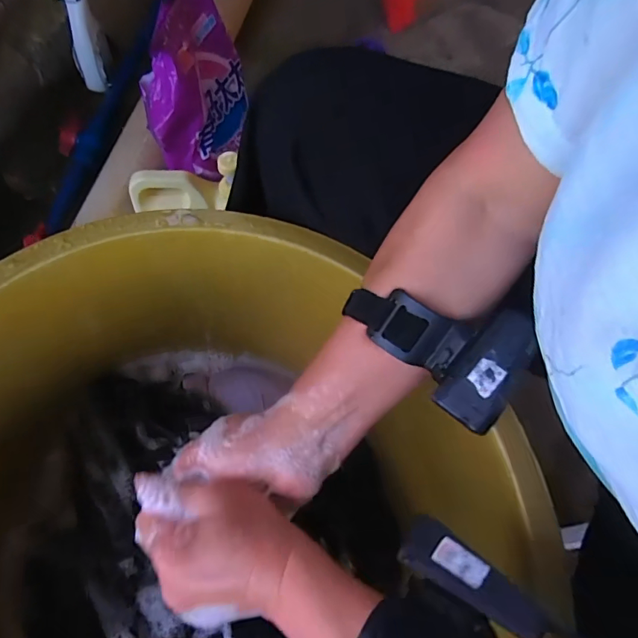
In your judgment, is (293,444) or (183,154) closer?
(293,444)

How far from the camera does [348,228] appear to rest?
363 mm

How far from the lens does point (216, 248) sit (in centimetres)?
37.6

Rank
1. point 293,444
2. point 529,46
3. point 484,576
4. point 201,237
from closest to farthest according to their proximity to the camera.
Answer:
point 529,46 < point 484,576 < point 293,444 < point 201,237

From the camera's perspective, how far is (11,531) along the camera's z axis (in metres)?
0.412

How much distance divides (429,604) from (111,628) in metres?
0.286

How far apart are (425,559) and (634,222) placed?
190 mm

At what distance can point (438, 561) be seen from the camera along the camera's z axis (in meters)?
0.251

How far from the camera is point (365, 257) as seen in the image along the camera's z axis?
0.365m

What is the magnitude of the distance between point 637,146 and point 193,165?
568 mm

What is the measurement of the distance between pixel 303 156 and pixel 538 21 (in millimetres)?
171

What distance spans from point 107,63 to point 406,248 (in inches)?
29.63

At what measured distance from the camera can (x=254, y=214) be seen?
36.6 cm

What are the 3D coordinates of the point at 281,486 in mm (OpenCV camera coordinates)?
(-28, 109, 295)

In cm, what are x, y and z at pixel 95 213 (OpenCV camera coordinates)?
(-34.0, -15.9, 61.7)

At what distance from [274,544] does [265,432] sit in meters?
0.064

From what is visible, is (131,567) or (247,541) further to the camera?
(131,567)

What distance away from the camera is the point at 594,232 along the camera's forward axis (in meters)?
0.188

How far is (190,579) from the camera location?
25.3 cm

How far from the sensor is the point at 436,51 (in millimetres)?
992

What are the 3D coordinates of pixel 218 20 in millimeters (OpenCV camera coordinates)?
(-153, -446, 621)

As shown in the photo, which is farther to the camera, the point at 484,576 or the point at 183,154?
the point at 183,154

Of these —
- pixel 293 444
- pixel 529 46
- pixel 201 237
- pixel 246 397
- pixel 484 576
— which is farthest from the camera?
pixel 246 397
